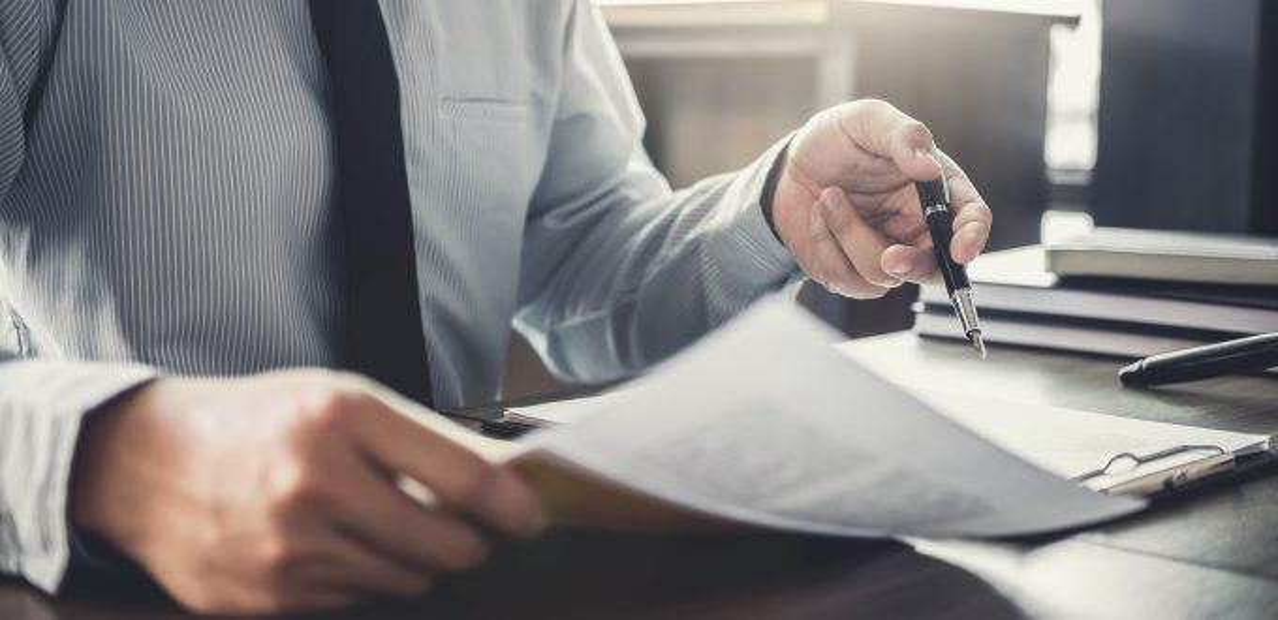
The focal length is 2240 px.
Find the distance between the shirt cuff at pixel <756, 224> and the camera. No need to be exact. 5ft.
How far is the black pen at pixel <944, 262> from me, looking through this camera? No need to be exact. Somewhere near 4ft.
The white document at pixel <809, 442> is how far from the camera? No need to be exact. Approximately 3ft.
